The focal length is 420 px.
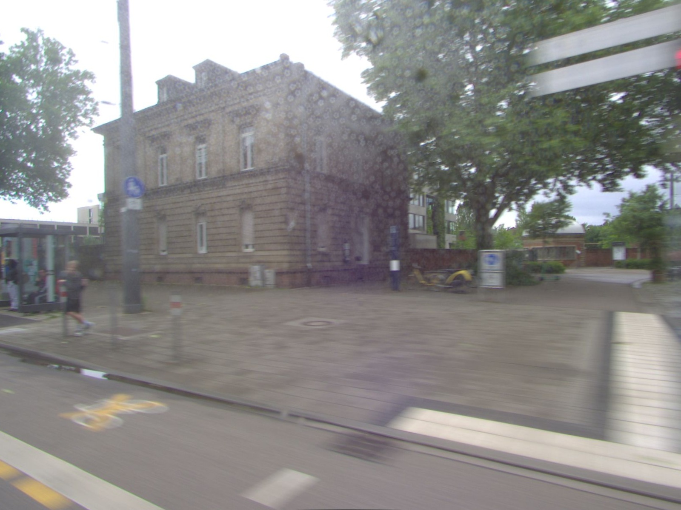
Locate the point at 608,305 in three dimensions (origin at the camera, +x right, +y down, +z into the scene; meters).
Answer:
(8.82, 1.61, 13.58)

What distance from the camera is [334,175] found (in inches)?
878

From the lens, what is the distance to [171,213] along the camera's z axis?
23.8m

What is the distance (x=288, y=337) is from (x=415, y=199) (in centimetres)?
2783

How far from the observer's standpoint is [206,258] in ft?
72.6

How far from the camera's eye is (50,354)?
23.6 feet

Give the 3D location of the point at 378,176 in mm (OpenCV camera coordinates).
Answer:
(2372, -4762, 26315)

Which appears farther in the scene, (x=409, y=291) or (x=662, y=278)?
(x=662, y=278)

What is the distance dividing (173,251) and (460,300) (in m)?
16.3

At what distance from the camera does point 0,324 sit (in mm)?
10675

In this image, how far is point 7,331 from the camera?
377 inches

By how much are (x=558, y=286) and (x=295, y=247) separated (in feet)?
45.9

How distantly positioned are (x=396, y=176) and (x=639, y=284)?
1588 centimetres

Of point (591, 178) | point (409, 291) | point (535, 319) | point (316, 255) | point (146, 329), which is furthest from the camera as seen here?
point (591, 178)

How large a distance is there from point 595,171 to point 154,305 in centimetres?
2717

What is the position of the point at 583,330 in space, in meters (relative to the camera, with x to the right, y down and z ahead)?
(5.27, 1.57, 8.96)

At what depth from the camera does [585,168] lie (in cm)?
2578

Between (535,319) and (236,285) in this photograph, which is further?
(236,285)

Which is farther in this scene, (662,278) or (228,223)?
(662,278)

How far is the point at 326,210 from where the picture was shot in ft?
71.5

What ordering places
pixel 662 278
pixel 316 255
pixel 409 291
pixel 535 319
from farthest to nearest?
pixel 662 278
pixel 316 255
pixel 409 291
pixel 535 319

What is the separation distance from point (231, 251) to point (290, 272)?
3.96 metres

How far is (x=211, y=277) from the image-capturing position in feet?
71.7
